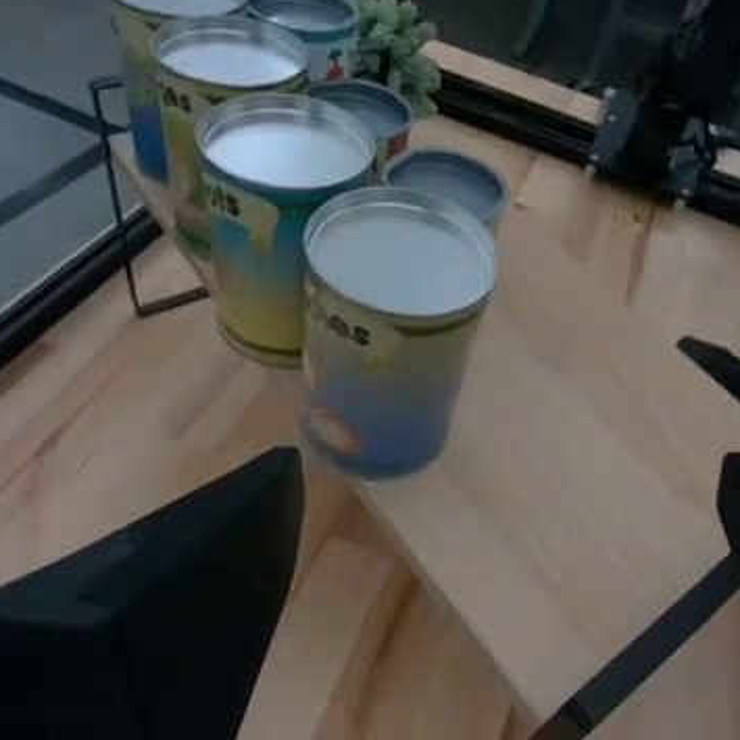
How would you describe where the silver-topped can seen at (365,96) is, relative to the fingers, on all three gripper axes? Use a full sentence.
In the end effector's own frame, reaching the silver-topped can seen at (365,96) takes a move of 0.068 metres to the left, 0.072 metres up and 0.318 metres forward.
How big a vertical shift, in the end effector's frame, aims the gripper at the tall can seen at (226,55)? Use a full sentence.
In gripper coordinates, the vertical delta from the gripper's pointing axis to the tall can seen at (226,55) is 0.086 metres up.
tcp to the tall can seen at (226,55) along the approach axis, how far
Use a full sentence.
Measured along the approach axis, the fingertips are short of the tall can seen at (226,55) by 0.233 metres.
